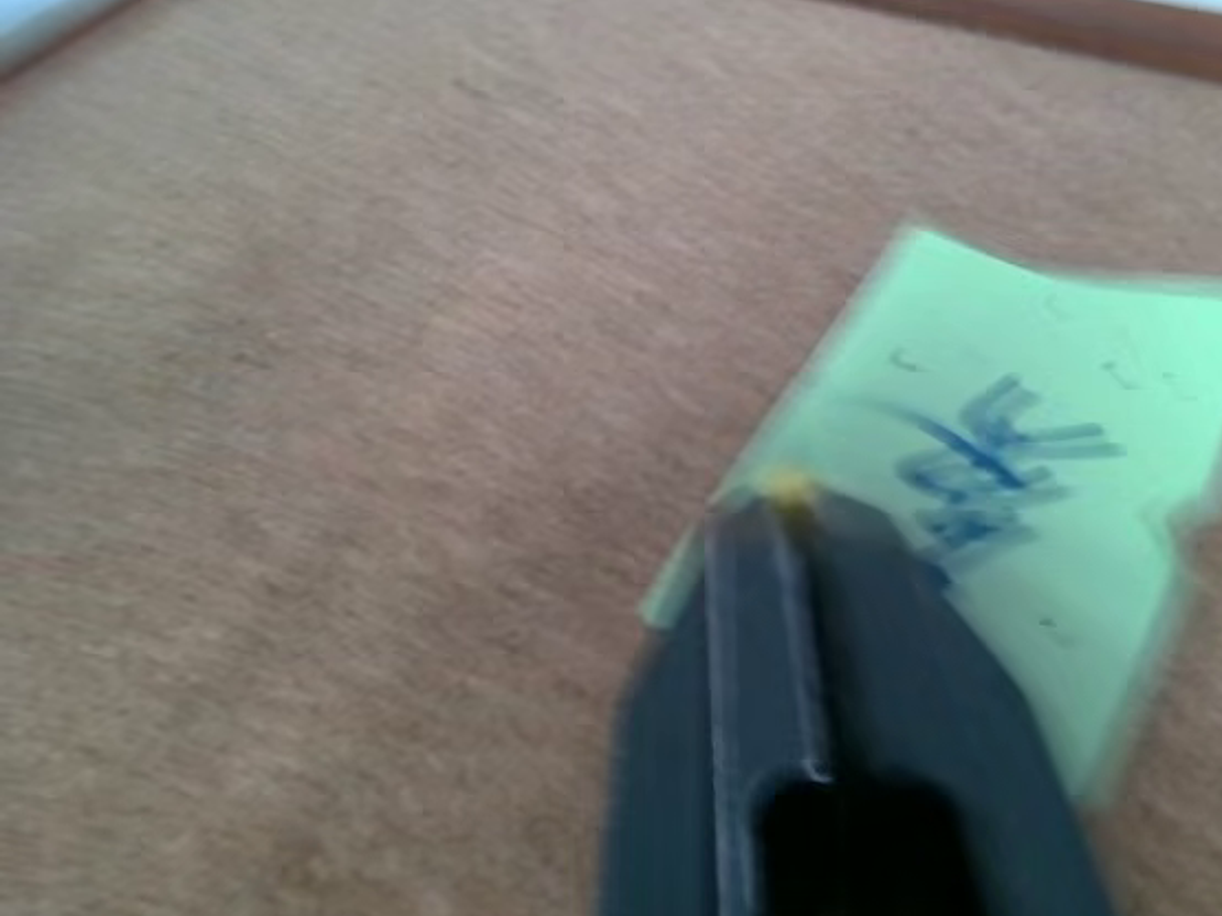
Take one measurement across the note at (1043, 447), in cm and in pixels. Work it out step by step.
Actual size ≈ 5.4 cm
Edge pixels: (849, 308), (1178, 543)
Apparent size = √((1178 − 849)² + (543 − 308)²) = 404 px
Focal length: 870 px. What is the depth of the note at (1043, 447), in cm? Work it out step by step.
Depth = focal length × actual size / apparent size = 870 × 5.4 / 404 = 11.6 cm
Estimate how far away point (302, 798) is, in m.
0.096
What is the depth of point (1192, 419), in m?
0.106
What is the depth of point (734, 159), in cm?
15.1
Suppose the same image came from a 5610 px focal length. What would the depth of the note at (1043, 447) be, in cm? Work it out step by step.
Depth = focal length × actual size / apparent size = 5610 × 5.4 / 404 = 75.0 cm
